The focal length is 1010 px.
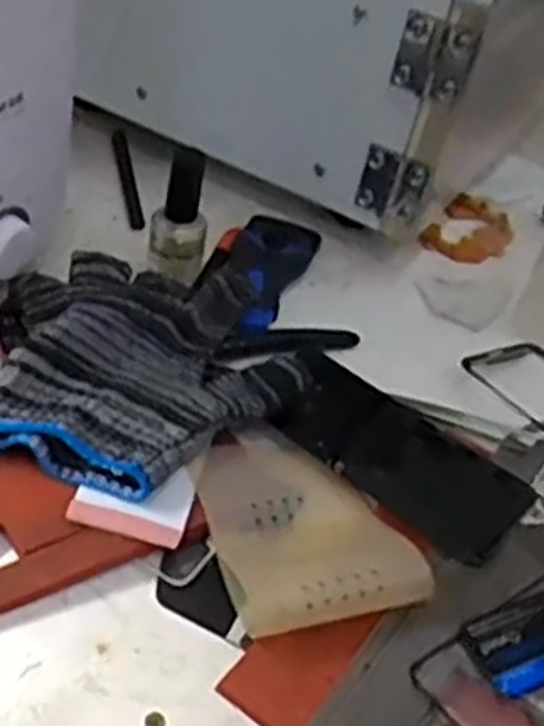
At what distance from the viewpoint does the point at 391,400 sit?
0.524m

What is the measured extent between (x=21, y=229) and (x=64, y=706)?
24.0cm

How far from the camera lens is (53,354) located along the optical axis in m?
0.467

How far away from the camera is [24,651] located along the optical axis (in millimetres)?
392

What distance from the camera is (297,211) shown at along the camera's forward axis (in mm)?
634

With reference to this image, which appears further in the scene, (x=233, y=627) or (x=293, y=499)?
(x=293, y=499)

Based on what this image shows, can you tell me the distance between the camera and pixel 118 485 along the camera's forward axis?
0.440m

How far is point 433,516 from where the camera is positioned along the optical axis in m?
0.470

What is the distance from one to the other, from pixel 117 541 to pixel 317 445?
0.380ft

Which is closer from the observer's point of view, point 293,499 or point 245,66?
point 293,499

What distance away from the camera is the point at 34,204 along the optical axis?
0.510m

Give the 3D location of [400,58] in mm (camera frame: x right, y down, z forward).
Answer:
(66, -161, 552)

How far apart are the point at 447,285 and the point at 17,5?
0.998 ft

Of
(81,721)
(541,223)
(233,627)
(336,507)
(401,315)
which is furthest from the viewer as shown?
(541,223)

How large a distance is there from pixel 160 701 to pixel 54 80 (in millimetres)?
301

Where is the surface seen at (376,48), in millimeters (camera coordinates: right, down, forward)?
(54, -168, 557)

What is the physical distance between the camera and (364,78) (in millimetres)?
569

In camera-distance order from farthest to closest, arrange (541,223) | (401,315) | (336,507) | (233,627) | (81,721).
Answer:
(541,223) → (401,315) → (336,507) → (233,627) → (81,721)

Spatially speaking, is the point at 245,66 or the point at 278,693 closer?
the point at 278,693

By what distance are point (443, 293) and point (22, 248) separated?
25.3 centimetres

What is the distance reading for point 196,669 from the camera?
40.3 centimetres

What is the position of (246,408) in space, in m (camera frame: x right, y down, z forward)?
(-0.013, 0.022, 0.487)

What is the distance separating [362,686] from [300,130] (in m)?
0.334
